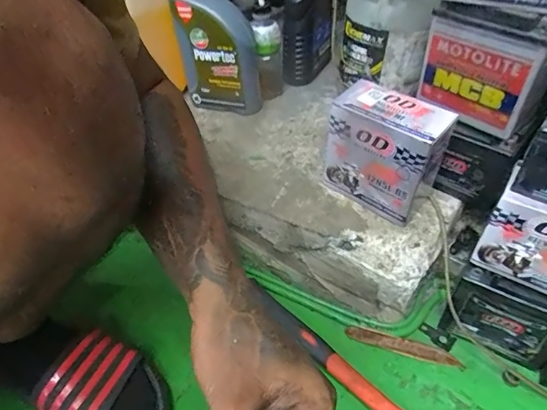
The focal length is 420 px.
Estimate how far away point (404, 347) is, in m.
0.523
